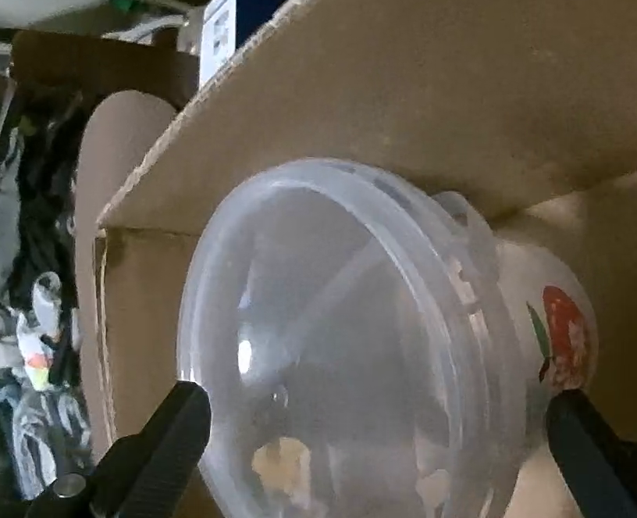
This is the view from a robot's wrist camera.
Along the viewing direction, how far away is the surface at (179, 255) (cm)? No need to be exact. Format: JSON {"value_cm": 16}
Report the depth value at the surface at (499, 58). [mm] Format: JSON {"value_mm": 80}
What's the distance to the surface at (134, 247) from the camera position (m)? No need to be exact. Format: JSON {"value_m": 0.15}
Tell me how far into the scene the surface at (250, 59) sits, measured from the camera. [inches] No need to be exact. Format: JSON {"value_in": 3}
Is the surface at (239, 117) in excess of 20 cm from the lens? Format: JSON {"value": false}
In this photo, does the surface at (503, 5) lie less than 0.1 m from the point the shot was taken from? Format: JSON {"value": true}
